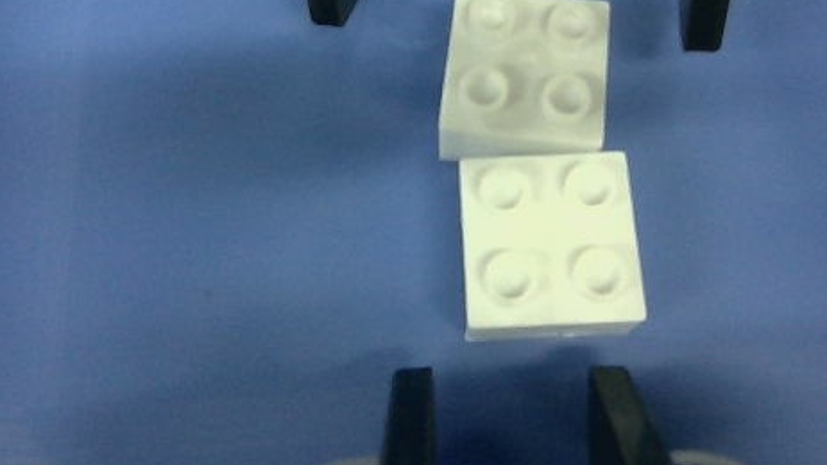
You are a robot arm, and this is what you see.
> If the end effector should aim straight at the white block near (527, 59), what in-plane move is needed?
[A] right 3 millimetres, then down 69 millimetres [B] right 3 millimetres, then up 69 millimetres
B
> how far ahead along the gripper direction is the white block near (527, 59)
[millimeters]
9 millimetres
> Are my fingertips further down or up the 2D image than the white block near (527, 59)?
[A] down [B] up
A
